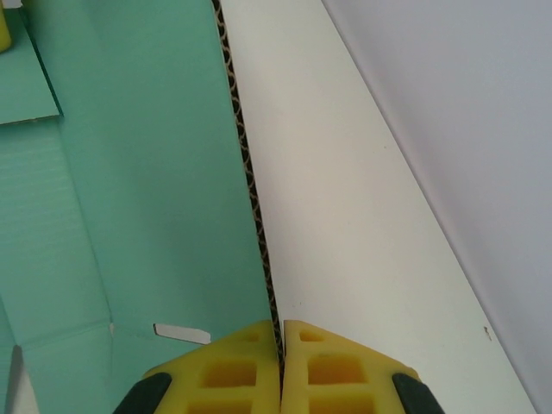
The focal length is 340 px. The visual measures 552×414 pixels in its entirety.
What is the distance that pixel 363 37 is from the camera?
1.627 ft

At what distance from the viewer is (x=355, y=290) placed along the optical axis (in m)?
0.299

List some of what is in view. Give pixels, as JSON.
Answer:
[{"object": "paper box", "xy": [147, 191]}]

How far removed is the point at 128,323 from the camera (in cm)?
15.3

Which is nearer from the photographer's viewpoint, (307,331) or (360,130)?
(307,331)

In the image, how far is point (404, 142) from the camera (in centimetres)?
47.8

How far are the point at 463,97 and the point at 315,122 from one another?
22.4cm

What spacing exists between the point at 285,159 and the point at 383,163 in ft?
0.510

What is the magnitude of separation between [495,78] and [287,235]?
0.338m

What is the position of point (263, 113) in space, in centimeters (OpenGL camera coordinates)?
(-1.3, 8.6, -31.0)

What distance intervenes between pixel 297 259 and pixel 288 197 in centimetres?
5.4

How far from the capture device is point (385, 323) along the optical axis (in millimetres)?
305

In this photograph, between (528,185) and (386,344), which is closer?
(386,344)

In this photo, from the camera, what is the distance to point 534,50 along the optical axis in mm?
371

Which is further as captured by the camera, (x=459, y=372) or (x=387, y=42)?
(x=387, y=42)

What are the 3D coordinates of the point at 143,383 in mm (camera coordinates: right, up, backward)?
(-24, -32, -61)

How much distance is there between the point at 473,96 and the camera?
426 mm

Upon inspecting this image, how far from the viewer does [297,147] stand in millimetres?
322
